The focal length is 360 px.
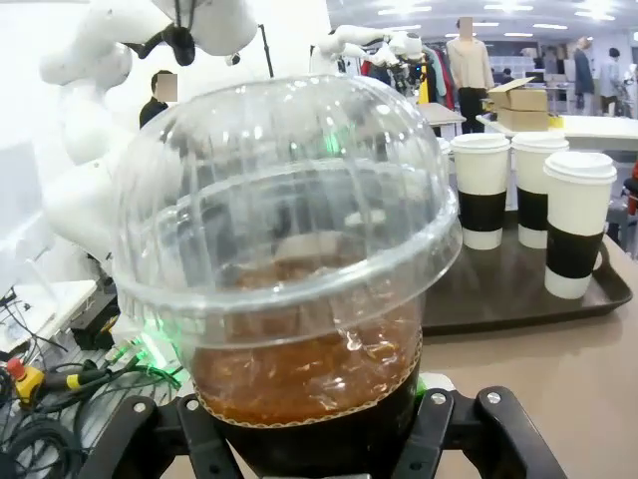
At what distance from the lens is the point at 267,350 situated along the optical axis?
0.07m

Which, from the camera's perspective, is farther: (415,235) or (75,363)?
(75,363)

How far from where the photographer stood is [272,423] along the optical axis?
0.08 meters

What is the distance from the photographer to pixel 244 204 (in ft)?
0.24

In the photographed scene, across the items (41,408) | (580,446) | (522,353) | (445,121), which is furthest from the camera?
(445,121)

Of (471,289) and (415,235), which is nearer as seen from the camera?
(415,235)

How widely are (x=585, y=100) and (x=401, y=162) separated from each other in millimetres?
6812

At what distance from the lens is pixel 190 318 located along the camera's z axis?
0.07m

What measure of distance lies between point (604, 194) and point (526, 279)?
17.3 centimetres

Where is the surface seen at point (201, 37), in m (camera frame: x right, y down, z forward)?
(-0.147, -0.263, 0.380)

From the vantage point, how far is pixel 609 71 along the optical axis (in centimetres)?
381.9

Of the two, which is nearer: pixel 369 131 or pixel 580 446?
pixel 369 131

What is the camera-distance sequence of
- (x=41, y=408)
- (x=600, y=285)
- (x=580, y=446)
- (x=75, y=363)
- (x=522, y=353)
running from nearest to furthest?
(x=580, y=446)
(x=522, y=353)
(x=600, y=285)
(x=41, y=408)
(x=75, y=363)

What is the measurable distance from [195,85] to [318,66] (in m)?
0.84

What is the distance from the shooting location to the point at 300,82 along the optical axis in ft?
0.26

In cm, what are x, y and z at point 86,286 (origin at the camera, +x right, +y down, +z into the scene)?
(-65.6, 10.7, 86.3)

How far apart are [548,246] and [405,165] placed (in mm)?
393

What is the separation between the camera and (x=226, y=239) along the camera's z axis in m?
0.07

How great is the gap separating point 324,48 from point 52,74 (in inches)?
78.33

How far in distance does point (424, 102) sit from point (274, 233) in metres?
3.89

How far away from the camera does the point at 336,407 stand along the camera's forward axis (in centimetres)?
7.8

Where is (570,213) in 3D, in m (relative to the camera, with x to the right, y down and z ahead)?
(0.270, -0.038, 0.322)

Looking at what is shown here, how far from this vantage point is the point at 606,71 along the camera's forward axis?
3.88 m
